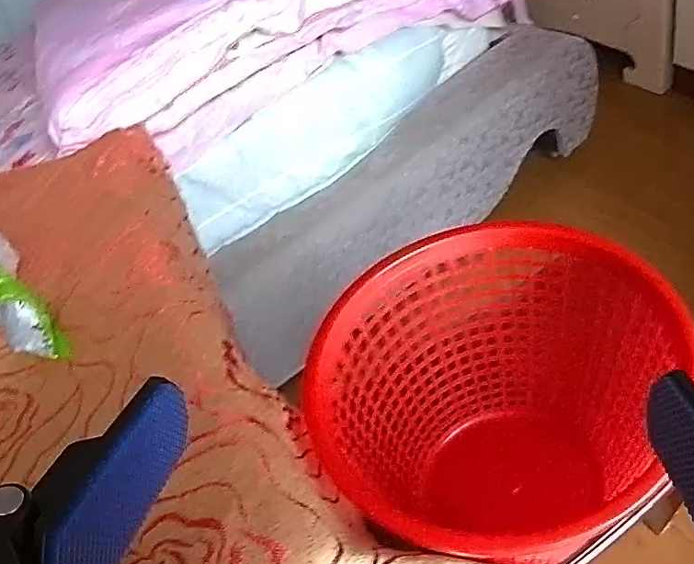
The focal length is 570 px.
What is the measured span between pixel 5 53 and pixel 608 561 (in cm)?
228.5

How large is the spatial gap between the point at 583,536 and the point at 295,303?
72.4 centimetres

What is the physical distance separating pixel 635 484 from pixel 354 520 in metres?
0.121

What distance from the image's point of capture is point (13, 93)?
120.1cm

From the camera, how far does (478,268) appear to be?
0.357 metres

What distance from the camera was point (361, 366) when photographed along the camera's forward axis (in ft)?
1.109

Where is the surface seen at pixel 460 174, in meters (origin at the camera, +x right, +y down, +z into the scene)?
(0.204, -0.195, 0.999)

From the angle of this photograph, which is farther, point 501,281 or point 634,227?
point 634,227

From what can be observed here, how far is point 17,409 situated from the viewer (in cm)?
26.3

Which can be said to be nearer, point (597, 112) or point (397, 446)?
point (397, 446)

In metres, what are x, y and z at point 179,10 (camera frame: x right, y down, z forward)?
(-0.281, -0.425, 0.809)

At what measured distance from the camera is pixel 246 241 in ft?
2.903

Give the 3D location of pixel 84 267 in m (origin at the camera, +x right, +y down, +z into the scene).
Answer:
(-0.170, -0.006, 0.337)

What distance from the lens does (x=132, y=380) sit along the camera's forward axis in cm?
26.0

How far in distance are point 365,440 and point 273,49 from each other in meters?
0.679

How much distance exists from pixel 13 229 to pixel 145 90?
0.416 meters

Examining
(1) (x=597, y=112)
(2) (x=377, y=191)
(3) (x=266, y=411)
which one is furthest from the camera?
(1) (x=597, y=112)

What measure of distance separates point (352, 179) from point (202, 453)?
2.456ft

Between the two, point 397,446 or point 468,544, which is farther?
point 397,446

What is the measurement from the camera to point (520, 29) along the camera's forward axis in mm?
1089

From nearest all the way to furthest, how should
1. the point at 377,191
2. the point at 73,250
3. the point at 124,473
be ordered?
the point at 124,473
the point at 73,250
the point at 377,191

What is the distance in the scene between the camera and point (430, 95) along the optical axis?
101.0cm

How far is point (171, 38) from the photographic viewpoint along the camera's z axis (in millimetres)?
762
